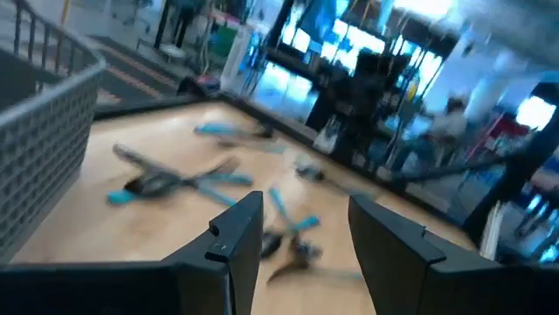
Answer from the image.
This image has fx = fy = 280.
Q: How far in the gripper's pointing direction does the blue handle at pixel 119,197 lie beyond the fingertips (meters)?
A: Approximately 0.175 meters
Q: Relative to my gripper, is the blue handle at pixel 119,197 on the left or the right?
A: Left
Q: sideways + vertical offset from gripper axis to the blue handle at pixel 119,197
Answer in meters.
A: Left by 0.187 meters; down by 0.086 meters
